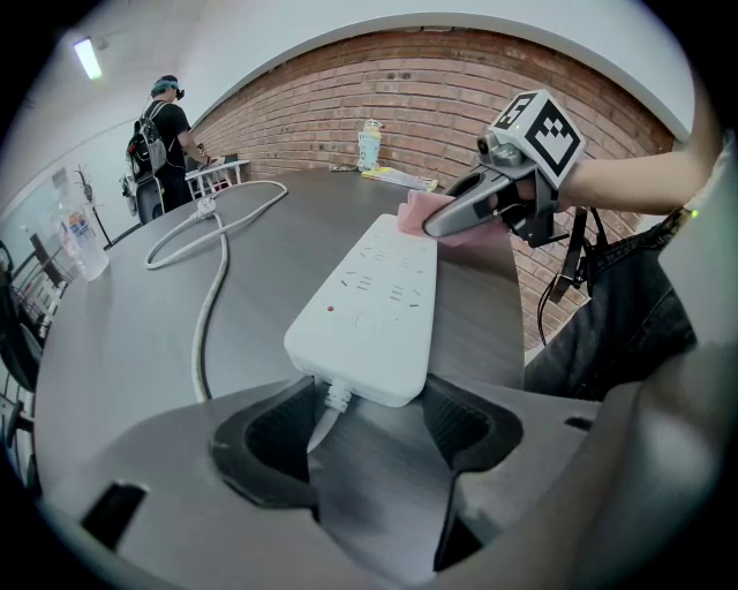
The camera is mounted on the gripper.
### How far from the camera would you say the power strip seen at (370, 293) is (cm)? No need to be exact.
Maybe 13 centimeters.

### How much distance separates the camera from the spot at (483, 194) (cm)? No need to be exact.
Maybe 14 centimeters.

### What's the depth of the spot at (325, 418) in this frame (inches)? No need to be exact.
Depth: 3 inches.

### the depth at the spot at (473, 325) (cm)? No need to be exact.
Roughly 15 centimeters from the viewpoint.

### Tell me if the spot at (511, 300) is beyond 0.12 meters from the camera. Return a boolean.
true

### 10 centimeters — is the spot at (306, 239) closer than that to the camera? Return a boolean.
false

